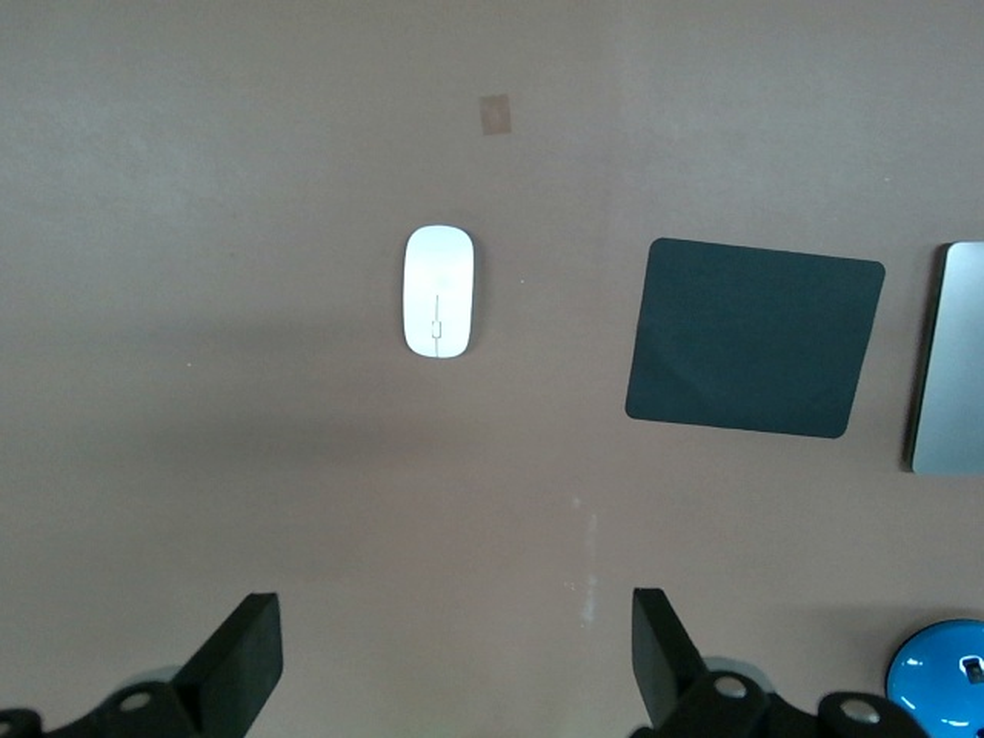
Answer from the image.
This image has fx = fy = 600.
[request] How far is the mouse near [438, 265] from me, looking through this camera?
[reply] 50.3 centimetres.
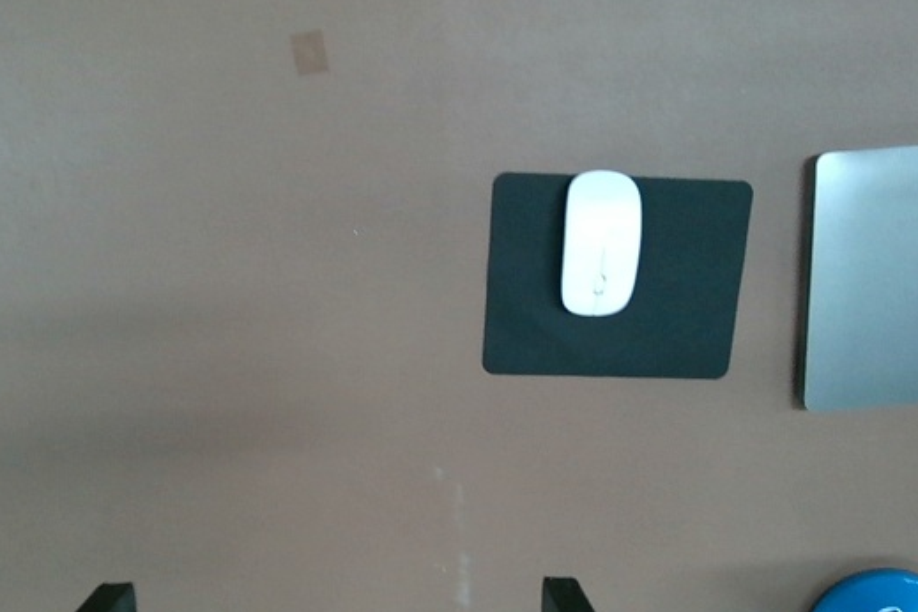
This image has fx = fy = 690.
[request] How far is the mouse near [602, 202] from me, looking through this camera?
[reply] 52.4 centimetres.
